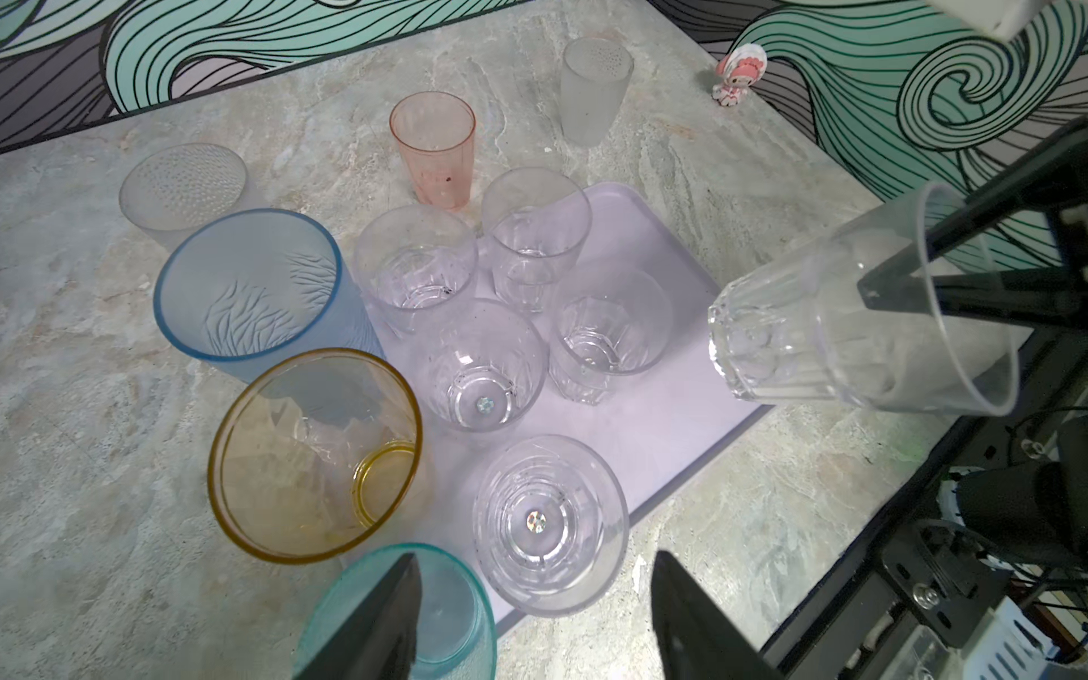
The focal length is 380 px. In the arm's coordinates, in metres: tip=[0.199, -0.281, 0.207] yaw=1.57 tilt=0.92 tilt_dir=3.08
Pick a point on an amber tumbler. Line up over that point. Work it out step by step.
Amber tumbler: pixel (319, 437)
Going straight down, the gripper lands at: (509, 556)
Offset right in the picture ≈ -0.109 m
Offset up in the picture ≈ 0.058 m
Picture right, in the arm's axes = (cos(yaw), sin(yaw)) = (cos(1.57), sin(1.57)) = (0.001, 1.000)
Picture up, in the arm's axes = (-sin(yaw), cos(yaw)) = (-1.000, 0.001)
Move = offset right * picture right + offset up * picture up = -0.109 * (0.001, 1.000) + 0.058 * (-1.000, 0.001) = (-0.058, -0.109) m
Goal = tip + move = (0.199, -0.281) + (-0.058, -0.109) = (0.141, -0.390) m
Distance to move = sqrt((-0.058)^2 + (-0.109)^2) = 0.123 m
Lined up already (within 0.02 m)? 0.123 >= 0.02, so no
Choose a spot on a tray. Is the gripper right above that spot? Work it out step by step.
Tray: pixel (663, 426)
Going straight down, the gripper lands at: (509, 556)
Offset right in the picture ≈ 0.127 m
Offset up in the picture ≈ 0.090 m
Picture right, in the arm's axes = (cos(yaw), sin(yaw)) = (cos(1.57), sin(1.57)) = (0.001, 1.000)
Picture up, in the arm's axes = (-sin(yaw), cos(yaw)) = (-1.000, 0.001)
Move = offset right * picture right + offset up * picture up = 0.127 * (0.001, 1.000) + 0.090 * (-1.000, 0.001) = (-0.090, 0.127) m
Goal = tip + move = (0.199, -0.281) + (-0.090, 0.127) = (0.109, -0.154) m
Distance to move = sqrt((-0.090)^2 + 0.127^2) = 0.156 m
Lined up (within 0.02 m)? 0.156 >= 0.02, so no
